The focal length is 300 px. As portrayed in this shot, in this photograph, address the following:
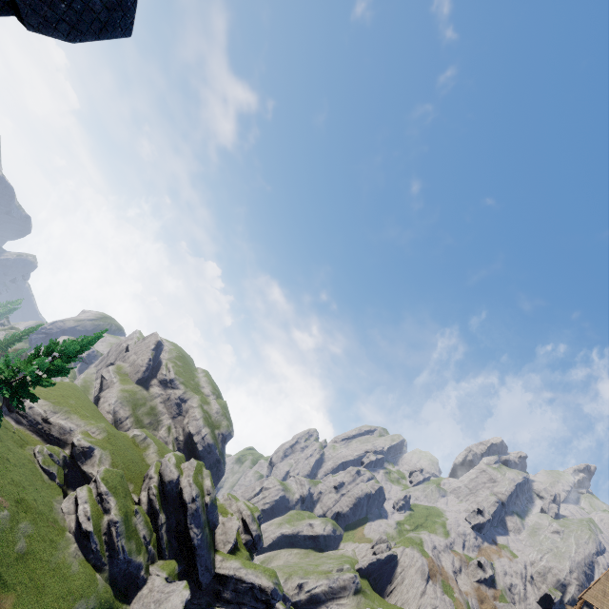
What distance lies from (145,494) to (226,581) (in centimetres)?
1799

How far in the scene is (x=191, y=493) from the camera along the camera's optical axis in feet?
154

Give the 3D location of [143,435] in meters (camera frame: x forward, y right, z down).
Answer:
(60.41, -32.00, 25.96)

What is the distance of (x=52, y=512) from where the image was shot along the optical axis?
37031mm

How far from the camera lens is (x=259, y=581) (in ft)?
151

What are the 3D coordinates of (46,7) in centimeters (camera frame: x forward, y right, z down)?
(509, -432, -497)

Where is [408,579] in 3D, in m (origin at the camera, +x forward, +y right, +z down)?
(72.12, 24.68, 65.03)

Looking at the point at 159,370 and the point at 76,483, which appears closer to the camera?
the point at 76,483

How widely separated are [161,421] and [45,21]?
262 feet

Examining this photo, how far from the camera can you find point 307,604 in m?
59.4

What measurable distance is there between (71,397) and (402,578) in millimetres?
83150

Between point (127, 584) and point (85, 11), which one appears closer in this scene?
point (85, 11)

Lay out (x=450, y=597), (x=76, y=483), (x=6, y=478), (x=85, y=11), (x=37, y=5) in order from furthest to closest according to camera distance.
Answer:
1. (x=450, y=597)
2. (x=76, y=483)
3. (x=6, y=478)
4. (x=85, y=11)
5. (x=37, y=5)

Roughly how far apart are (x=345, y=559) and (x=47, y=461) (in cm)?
6645

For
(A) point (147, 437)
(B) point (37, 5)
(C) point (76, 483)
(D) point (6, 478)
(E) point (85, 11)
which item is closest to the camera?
(B) point (37, 5)

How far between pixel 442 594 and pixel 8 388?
93.7 metres

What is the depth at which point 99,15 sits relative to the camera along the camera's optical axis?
5625 millimetres

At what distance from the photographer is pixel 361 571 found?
7088cm

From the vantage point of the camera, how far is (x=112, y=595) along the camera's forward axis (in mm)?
36844

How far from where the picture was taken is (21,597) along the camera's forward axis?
3528cm

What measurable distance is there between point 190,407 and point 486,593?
89.3m

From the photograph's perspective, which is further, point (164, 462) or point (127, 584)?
point (164, 462)

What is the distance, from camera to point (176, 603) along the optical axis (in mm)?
38031
